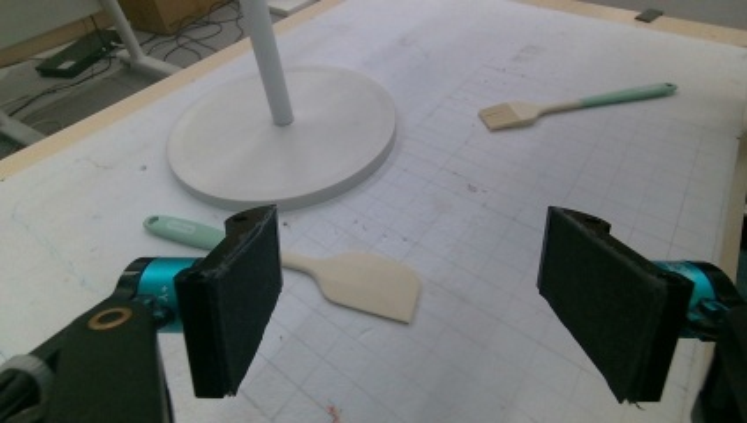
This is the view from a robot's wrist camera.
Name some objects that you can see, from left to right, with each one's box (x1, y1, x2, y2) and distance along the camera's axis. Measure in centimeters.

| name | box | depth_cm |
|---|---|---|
| beige spatula | [143, 215, 421, 323] | 24.7 |
| white round stand | [167, 67, 396, 210] | 32.9 |
| beige spatula | [479, 83, 677, 130] | 35.2 |

